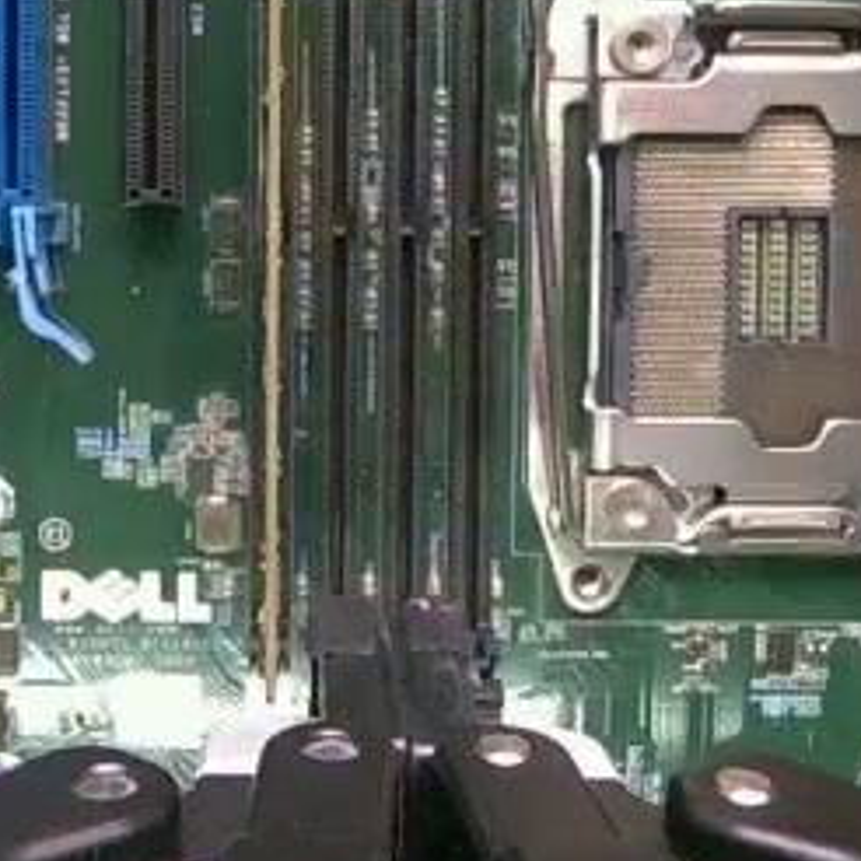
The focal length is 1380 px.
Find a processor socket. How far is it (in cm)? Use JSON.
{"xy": [778, 215], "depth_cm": 21.1}
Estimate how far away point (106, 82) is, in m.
0.213
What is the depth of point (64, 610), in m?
0.216
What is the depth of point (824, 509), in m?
0.210
